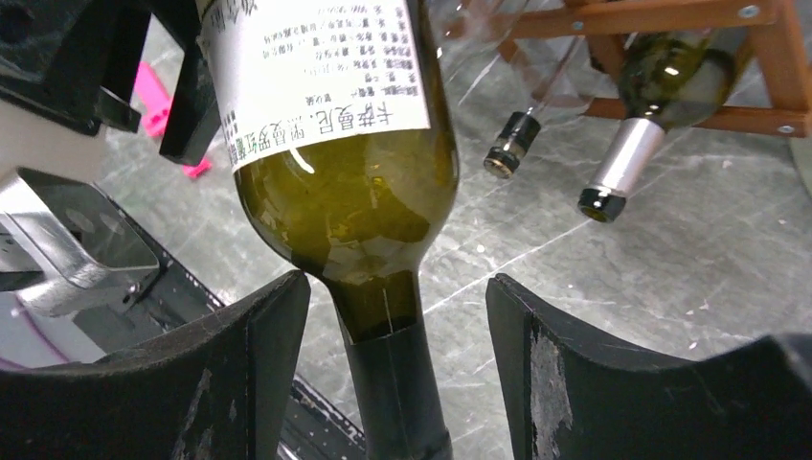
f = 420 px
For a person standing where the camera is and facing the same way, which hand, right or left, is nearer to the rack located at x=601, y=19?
right

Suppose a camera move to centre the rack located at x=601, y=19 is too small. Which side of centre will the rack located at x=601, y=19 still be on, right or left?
right

